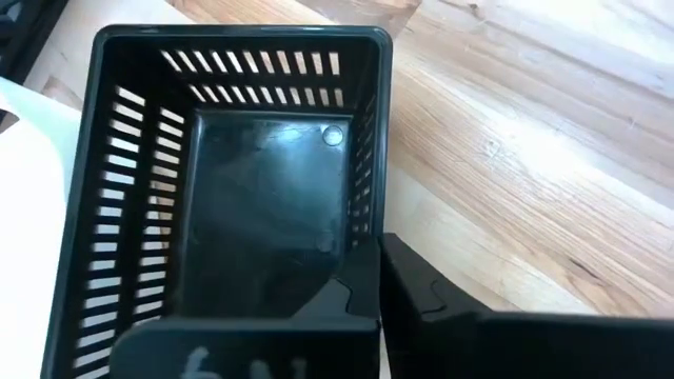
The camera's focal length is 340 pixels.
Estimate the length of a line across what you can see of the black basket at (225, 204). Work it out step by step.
Actual size ≈ 11.7 cm
Edges: (71, 194), (383, 212)
Size in pixels = √((383 - 71)² + (212 - 194)²) = 313 px
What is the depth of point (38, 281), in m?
0.244
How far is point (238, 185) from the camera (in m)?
0.176
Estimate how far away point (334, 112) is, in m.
0.172
